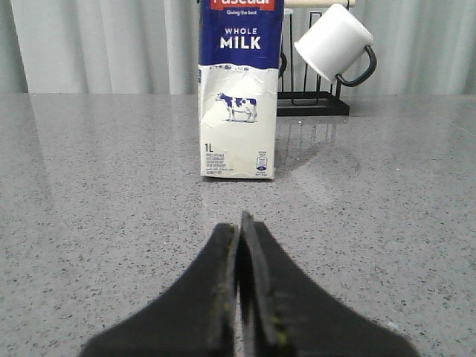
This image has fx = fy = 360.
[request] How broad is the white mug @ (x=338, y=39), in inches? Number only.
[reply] 4.4
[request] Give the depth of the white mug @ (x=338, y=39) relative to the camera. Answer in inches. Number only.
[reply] 20.6
